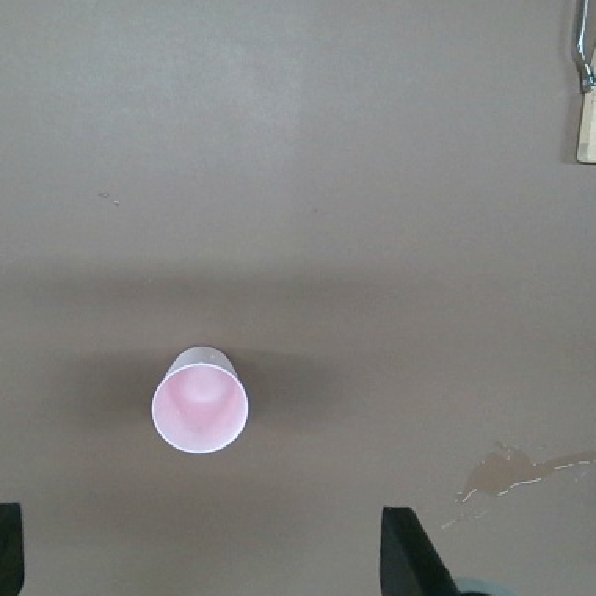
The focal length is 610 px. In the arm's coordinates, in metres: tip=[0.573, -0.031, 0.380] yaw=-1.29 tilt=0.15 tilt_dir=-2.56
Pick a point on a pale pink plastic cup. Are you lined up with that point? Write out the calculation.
Pale pink plastic cup: pixel (198, 402)
Going straight down, the gripper lands at: (211, 260)
Gap right in the picture ≈ -0.015 m
Gap up in the picture ≈ -0.126 m
Picture right, in the arm's axes = (cos(yaw), sin(yaw)) = (cos(-1.29), sin(-1.29)) = (0.277, -0.961)
Picture up, in the arm's axes = (-sin(yaw), cos(yaw)) = (0.961, 0.277)
Move = gap right × picture right + gap up × picture up = -0.015 × (0.277, -0.961) + (-0.126) × (0.961, 0.277) = (-0.125, -0.020) m
Target = tip + move = (0.573, -0.031) + (-0.125, -0.020) = (0.448, -0.051) m
Length of the move = √((-0.125)² + (-0.020)²) = 0.127 m
Lined up (within 0.02 m)? 0.127 ≥ 0.02, so no
